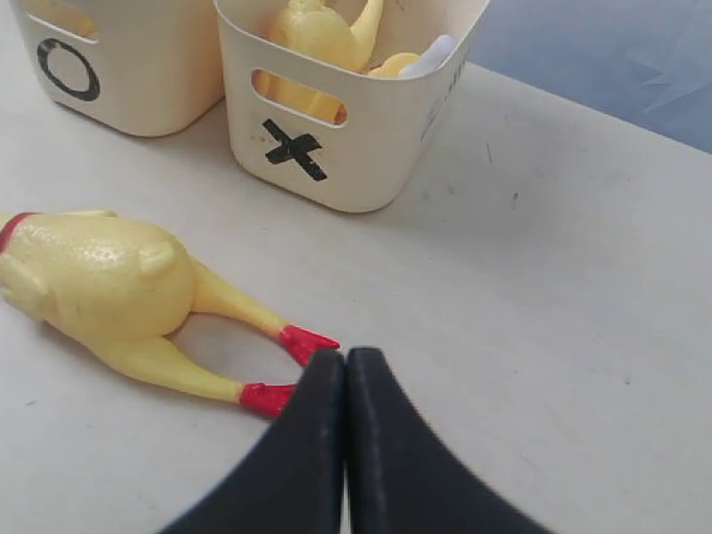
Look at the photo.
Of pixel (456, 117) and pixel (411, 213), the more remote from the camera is pixel (456, 117).
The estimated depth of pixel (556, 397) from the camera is 439 mm.
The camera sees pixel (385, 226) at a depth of 519 mm.
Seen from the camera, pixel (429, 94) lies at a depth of 436 mm.
